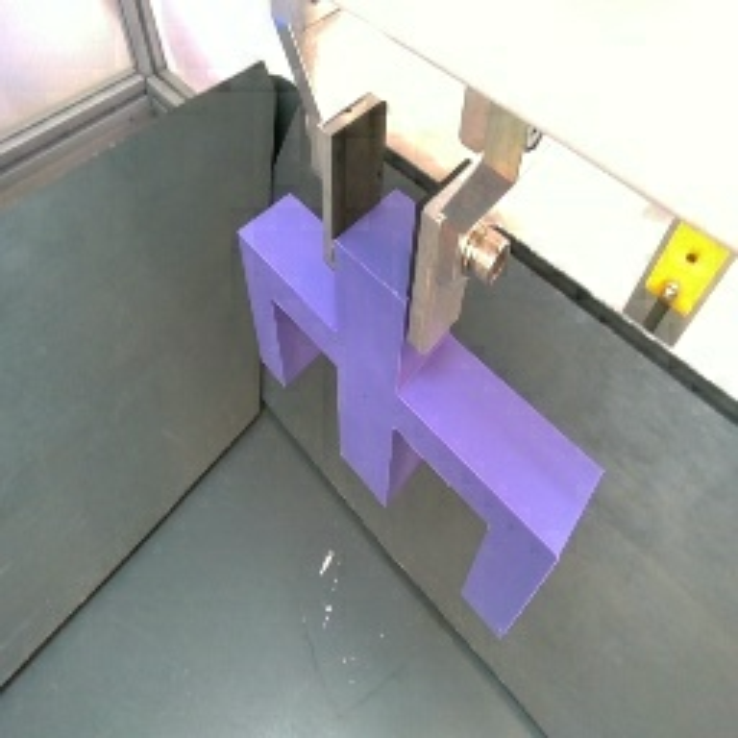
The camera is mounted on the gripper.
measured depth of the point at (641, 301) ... 316 mm
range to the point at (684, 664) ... 276 mm
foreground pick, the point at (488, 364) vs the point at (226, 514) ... the point at (488, 364)
